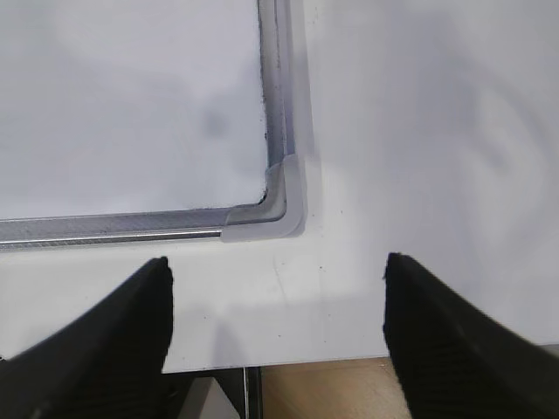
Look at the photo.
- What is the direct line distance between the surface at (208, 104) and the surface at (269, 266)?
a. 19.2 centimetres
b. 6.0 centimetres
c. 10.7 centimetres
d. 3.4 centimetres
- c. 10.7 centimetres
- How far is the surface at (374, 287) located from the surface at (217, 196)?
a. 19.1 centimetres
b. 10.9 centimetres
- b. 10.9 centimetres
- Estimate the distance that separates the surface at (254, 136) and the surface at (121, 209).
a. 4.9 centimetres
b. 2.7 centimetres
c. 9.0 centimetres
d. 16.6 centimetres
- c. 9.0 centimetres
